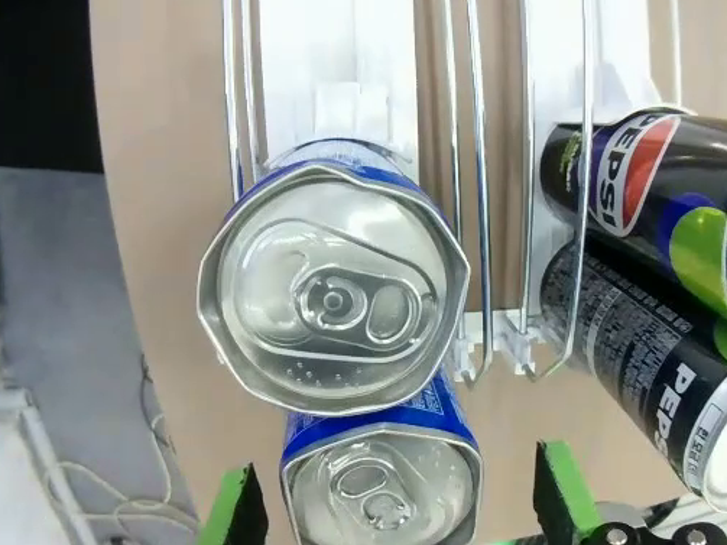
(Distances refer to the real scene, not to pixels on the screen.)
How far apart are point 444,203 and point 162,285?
0.139 m

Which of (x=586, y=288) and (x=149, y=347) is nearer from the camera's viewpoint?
(x=586, y=288)

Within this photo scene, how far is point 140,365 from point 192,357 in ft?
3.617

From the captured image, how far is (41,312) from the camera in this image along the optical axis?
1.176 meters

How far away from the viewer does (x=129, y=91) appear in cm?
21.3

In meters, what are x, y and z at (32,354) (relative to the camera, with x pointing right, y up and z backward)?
(-0.897, -0.201, -1.207)

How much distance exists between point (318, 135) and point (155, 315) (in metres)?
0.118

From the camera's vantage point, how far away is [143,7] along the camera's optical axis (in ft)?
0.661

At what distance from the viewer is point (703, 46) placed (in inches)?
8.52

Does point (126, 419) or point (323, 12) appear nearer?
point (323, 12)

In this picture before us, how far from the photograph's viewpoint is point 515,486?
0.948ft

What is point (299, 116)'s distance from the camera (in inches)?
8.56

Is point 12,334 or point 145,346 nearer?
point 145,346

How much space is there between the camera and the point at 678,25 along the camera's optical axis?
21.3cm

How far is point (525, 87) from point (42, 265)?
4.176 ft

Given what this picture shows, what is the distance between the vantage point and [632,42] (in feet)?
0.693

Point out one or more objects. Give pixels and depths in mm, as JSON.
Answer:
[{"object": "dark cans", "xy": [693, 195], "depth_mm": 116}]

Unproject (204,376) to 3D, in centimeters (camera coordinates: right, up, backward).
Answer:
(-8.2, -5.2, -25.6)
